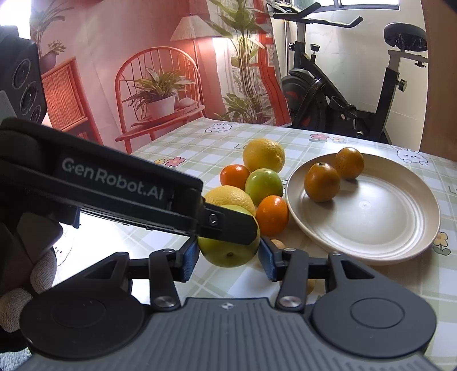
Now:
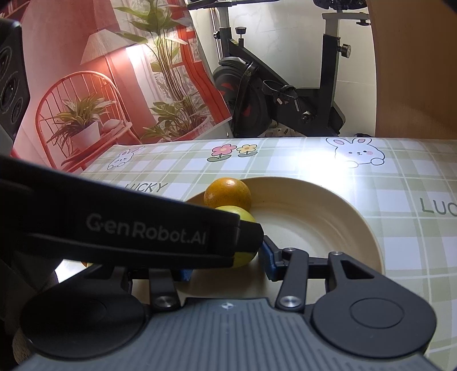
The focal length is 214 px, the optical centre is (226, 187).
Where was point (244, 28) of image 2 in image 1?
[318, 47]
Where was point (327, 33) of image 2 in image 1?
[390, 67]
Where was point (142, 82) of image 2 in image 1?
[221, 72]
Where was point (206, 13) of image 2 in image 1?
[281, 24]
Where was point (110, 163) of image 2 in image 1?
[205, 128]
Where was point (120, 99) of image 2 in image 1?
[199, 82]
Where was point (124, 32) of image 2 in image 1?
[213, 23]
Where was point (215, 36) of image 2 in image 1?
[290, 47]
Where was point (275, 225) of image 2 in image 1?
[370, 179]
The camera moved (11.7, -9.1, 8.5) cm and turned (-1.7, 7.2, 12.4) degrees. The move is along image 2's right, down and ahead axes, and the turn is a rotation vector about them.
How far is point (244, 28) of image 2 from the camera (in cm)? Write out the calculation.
Same point in image 1: (318, 47)
Lens distortion: too large to triangulate
Estimated depth ≈ 80.6 cm
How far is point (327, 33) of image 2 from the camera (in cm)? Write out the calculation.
Same point in image 1: (390, 67)
Lens distortion: too large to triangulate
Estimated depth ≈ 54.4 cm
